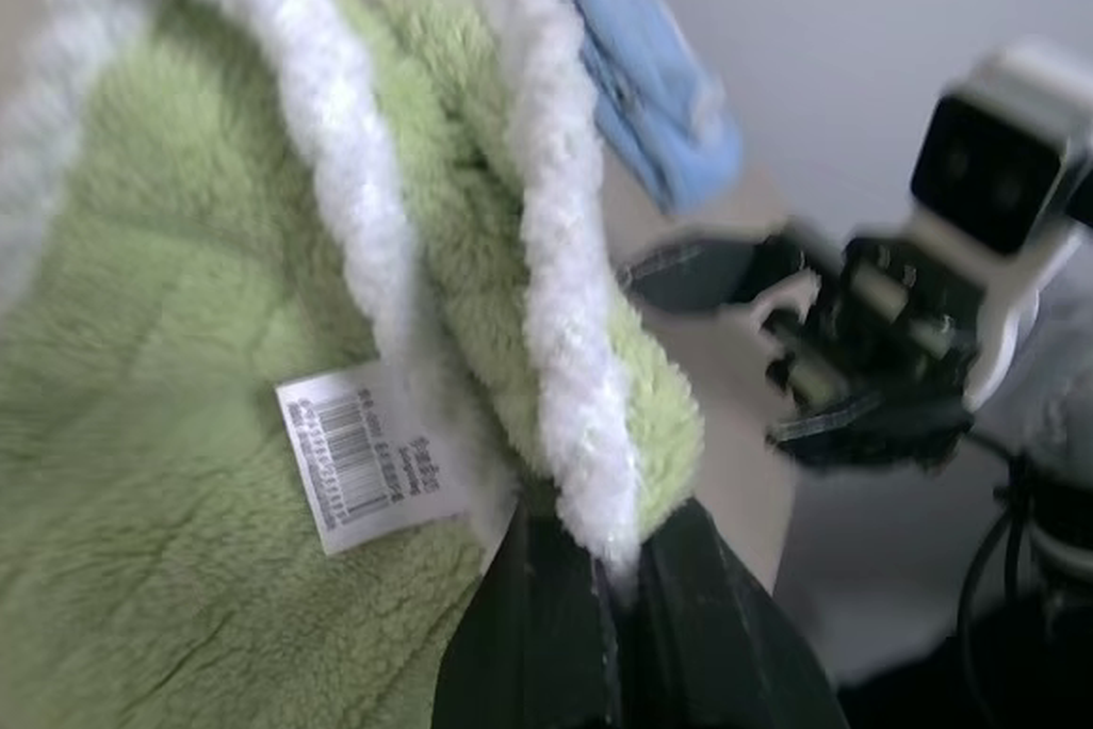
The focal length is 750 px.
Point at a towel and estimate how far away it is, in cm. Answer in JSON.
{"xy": [257, 185], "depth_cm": 9.6}
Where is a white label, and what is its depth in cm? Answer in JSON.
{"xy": [375, 471], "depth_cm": 11.0}
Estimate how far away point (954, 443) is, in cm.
21.1
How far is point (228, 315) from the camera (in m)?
0.106
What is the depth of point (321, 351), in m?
0.111
